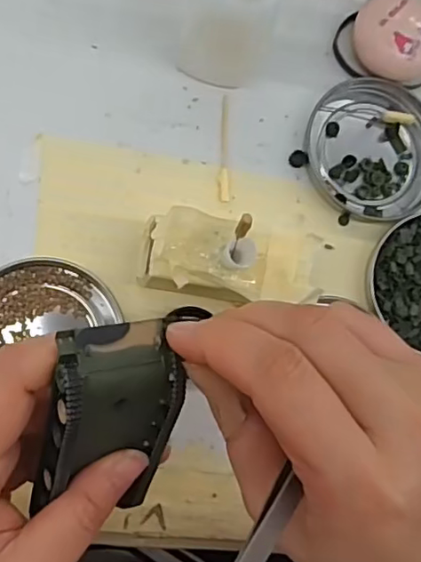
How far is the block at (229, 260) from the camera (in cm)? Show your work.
Edges: (145, 245), (312, 267)
Physical span ≈ 8.3 cm
Apparent span = √((312 - 145)² + (267 - 245)²) = 168 px
Focal length ≈ 570 px
Depth = focal length · physical span / apparent span = 570 · 8.3 / 168 = 28.2 cm
